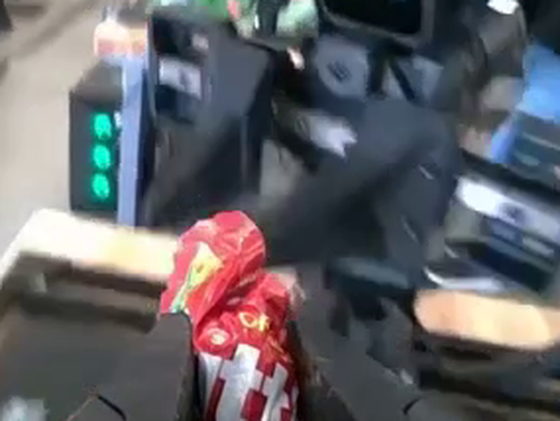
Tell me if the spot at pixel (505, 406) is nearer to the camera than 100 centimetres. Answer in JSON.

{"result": true}

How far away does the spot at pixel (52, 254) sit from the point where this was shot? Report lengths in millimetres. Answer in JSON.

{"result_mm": 715}

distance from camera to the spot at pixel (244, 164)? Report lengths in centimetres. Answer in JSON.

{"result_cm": 23.8}

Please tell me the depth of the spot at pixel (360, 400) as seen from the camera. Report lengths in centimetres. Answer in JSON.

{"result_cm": 7.5}

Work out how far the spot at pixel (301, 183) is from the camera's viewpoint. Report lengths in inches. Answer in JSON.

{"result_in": 7.8}

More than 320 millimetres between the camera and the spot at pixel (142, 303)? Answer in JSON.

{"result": true}

